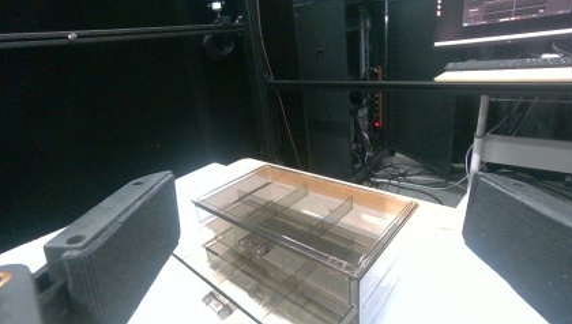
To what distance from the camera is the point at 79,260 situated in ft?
0.174

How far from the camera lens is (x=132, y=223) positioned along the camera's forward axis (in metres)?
0.068

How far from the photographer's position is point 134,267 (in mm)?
68

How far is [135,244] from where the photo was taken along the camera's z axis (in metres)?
0.069

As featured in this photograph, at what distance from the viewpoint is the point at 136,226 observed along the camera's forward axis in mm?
69
